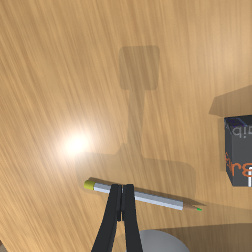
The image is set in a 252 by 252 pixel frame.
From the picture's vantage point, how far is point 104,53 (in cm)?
15.3

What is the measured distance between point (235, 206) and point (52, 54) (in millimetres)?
246

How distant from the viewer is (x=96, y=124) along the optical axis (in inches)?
7.19

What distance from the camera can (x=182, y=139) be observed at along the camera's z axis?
15.8cm

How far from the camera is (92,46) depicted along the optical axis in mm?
154

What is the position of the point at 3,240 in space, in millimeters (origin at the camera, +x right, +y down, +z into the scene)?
(-244, 228, 343)

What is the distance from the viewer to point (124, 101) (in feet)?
0.535

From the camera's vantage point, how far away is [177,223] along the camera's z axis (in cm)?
19.6

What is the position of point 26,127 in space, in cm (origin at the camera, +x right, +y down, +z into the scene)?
(-12.6, 0.2, 21.6)

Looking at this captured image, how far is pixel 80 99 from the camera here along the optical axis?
0.178 meters

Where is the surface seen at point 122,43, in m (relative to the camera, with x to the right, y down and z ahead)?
(-0.002, -0.074, 0.145)

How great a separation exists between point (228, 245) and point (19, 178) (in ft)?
0.970

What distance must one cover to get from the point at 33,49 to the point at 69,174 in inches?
6.02

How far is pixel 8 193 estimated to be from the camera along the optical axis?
281 mm

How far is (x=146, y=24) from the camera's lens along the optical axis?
134 millimetres
